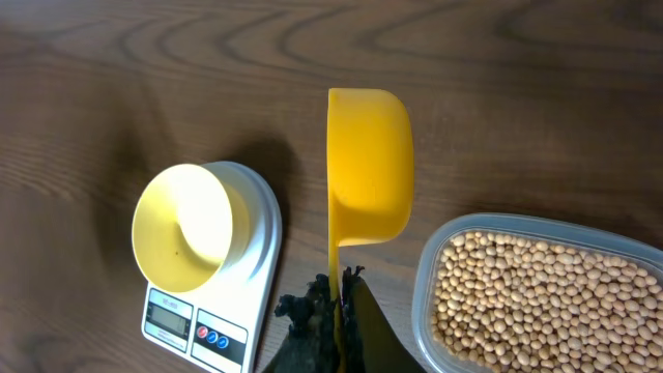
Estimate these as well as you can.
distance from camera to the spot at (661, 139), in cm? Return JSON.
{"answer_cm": 25.9}
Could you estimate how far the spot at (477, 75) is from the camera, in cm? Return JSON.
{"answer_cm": 31.6}
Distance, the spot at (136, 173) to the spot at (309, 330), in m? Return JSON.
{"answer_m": 0.465}
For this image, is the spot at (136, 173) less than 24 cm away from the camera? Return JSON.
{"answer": false}
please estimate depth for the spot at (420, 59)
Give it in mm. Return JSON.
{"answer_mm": 337}
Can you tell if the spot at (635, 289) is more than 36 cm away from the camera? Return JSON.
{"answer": false}
